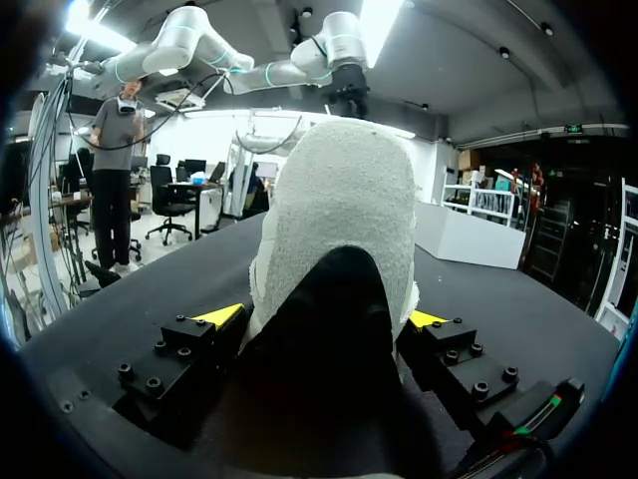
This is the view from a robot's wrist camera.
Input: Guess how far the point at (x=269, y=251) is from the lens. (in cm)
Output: Approximately 7.5 cm.
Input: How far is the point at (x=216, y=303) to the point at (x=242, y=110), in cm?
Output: Approximately 528.1 cm.
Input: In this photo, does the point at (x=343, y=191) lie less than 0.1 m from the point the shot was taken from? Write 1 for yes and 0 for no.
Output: 1
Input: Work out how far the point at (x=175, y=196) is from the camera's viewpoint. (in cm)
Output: Approximately 223.6 cm.
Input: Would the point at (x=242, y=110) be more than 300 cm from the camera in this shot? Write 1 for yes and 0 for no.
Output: 1
